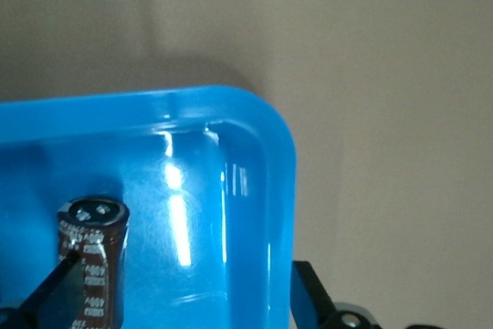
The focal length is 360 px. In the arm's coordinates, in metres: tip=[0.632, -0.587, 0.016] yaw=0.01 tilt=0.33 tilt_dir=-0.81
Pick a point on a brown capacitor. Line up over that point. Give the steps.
Brown capacitor: at (92, 266)
Spot straight below the gripper: (179, 251)
Gap right in the image ≈ -0.040 m
Gap up in the image ≈ 0.019 m, after correcting for the viewing angle (in raw pixels, the point is below the landing spot)
Image right, in the arm's axes = (cos(yaw), sin(yaw)) = (cos(0.01), sin(0.01)) = (1.000, 0.010)
Image up, in the arm's axes = (-sin(yaw), cos(yaw)) = (-0.010, 1.000)
Move = gap right × image right + gap up × image up = -0.040 × (1.000, 0.010) + 0.019 × (-0.010, 1.000) = (-0.040, 0.019) m
Goal = tip + move = (0.632, -0.587) + (-0.040, 0.019) = (0.592, -0.568) m
Length of the move = √((-0.040)² + 0.019²) = 0.044 m
Lined up before the move (within 0.02 m)? 0.044 ≥ 0.02, so no
